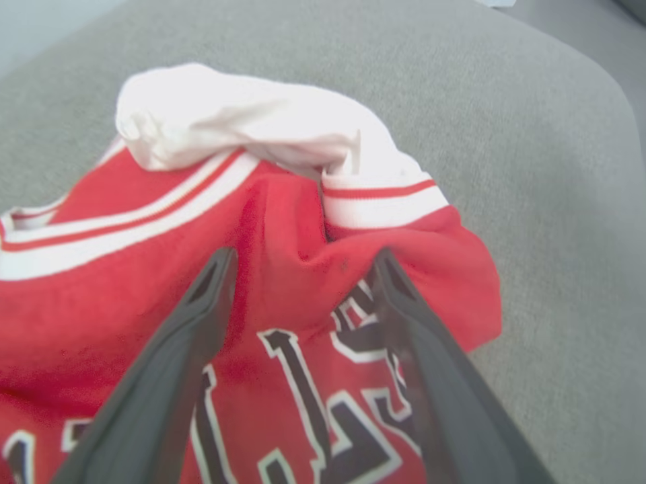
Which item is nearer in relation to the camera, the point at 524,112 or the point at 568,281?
the point at 568,281

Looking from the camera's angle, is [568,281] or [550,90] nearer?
[568,281]

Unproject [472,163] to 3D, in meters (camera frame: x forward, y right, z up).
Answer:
(0.219, 0.100, 0.053)

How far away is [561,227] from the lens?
217mm

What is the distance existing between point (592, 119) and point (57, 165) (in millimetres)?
393

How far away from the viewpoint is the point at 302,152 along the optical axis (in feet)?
0.430

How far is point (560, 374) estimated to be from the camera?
0.569ft

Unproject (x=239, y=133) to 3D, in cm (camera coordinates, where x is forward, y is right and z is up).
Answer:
(12.9, -3.3, 4.3)

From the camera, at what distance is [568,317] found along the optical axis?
19.0 centimetres

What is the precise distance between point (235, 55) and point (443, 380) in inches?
9.35

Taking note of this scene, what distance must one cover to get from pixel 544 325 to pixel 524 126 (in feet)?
0.519

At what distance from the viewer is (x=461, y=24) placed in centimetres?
30.6

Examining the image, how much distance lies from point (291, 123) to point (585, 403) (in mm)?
207

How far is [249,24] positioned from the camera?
24.3cm

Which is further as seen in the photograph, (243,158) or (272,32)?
(272,32)

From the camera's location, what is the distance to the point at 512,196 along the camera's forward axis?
0.215m

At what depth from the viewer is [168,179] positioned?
135mm

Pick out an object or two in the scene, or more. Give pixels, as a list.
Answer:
- jersey (91,290)
